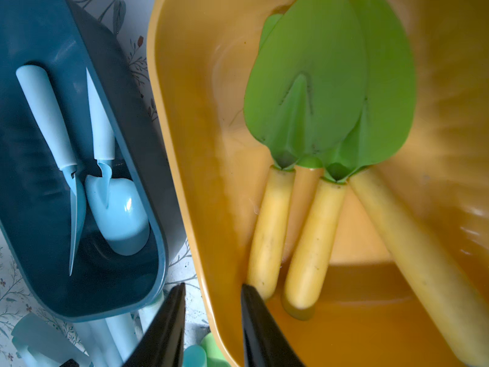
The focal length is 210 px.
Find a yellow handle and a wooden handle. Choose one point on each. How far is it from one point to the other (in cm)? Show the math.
Yellow handle: pixel (267, 237), depth ≈ 14.5 cm
Wooden handle: pixel (439, 279), depth ≈ 10.6 cm
Gap across the image ≈ 8.0 cm
Depth gap = 14.5 - 10.6 = 3.9 cm
Total distance = √(gap across the image² + depth gap²) = √(8.0² + 3.9²) = 8.9 cm
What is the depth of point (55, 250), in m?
0.207
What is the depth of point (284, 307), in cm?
15.8
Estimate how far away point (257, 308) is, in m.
0.077
